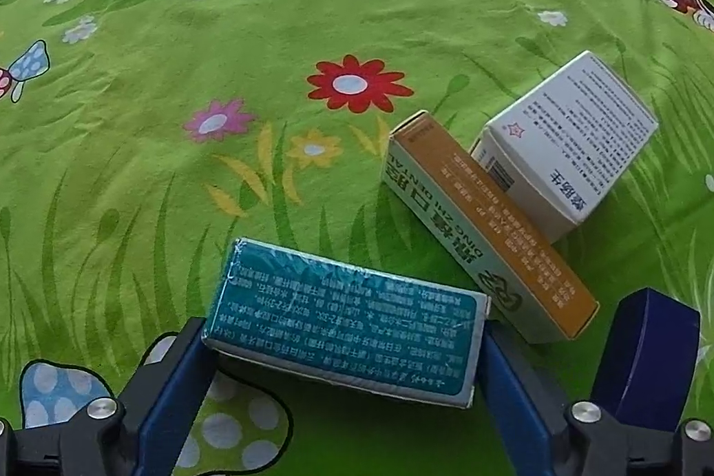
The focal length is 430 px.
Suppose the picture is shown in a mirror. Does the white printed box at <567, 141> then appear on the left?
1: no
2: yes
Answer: 2
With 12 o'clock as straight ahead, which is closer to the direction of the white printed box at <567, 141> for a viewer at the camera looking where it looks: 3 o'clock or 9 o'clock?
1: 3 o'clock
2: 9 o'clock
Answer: 1
